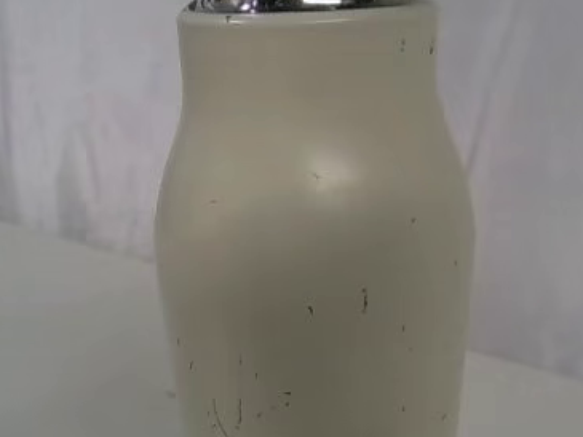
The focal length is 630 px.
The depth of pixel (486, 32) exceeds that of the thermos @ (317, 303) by 36 cm.
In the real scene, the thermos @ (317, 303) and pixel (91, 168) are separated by 60 cm, point to point.
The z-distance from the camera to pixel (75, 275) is 60 cm.
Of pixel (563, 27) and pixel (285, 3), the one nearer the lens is pixel (285, 3).
